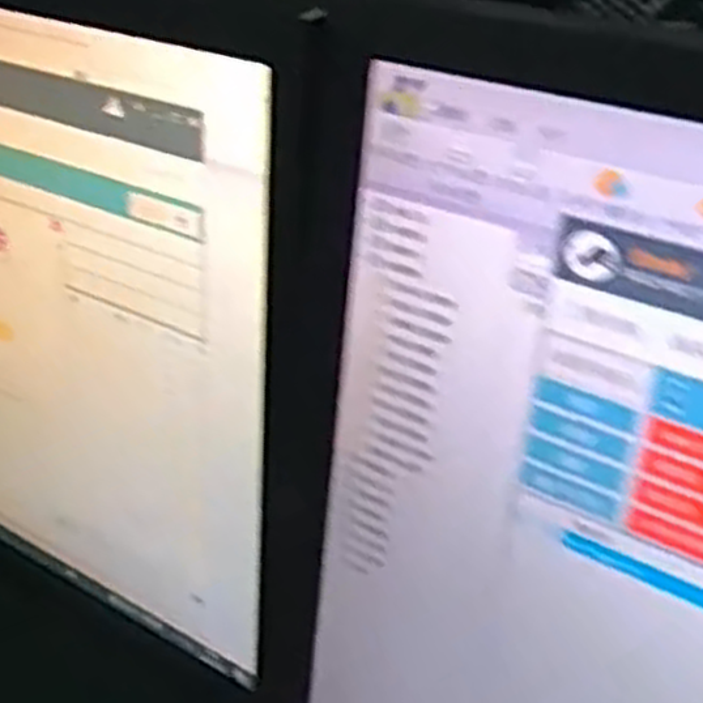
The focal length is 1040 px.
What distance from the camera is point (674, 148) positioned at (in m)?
0.268

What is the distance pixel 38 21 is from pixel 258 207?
0.112 meters

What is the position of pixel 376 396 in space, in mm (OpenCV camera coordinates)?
(8, 14, 347)

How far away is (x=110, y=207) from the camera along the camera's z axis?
38.4cm

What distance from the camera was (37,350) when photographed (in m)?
0.444

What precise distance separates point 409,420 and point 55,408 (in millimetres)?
187

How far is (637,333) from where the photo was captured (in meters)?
0.293

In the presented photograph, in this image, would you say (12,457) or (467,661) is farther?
(12,457)

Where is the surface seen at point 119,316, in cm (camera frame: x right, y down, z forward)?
(-9.2, -1.4, 40.6)

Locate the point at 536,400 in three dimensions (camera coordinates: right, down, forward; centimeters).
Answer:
(5.4, 1.4, 31.6)

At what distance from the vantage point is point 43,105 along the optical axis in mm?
381

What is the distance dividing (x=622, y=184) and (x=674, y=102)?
0.026 meters

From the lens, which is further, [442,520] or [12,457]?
[12,457]

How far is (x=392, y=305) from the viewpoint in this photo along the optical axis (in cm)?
33.2

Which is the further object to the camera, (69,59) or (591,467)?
(69,59)

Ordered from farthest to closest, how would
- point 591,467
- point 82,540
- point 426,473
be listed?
1. point 82,540
2. point 426,473
3. point 591,467

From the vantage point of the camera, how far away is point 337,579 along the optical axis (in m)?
0.384

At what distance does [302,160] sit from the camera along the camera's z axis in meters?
0.331

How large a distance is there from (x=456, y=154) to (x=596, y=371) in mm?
72

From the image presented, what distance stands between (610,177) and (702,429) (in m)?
0.071

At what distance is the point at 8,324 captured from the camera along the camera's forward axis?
1.466ft

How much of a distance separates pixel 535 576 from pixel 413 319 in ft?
0.293

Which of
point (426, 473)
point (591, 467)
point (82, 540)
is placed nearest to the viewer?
point (591, 467)
